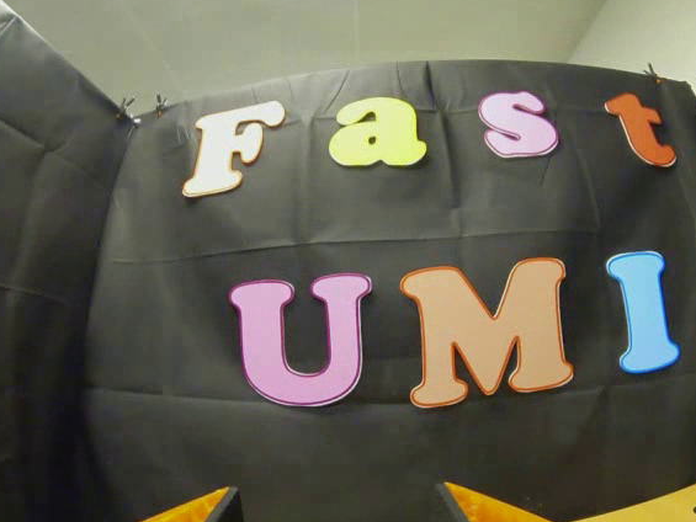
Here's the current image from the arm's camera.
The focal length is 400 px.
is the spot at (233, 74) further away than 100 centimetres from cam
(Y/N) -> Y.
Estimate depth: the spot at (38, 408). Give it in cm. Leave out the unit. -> 58.7
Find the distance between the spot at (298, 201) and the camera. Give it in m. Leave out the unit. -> 0.883
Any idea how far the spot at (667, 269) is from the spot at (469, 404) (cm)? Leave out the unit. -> 57.8
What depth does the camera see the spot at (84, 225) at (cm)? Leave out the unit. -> 87.7
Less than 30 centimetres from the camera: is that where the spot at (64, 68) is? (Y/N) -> N.
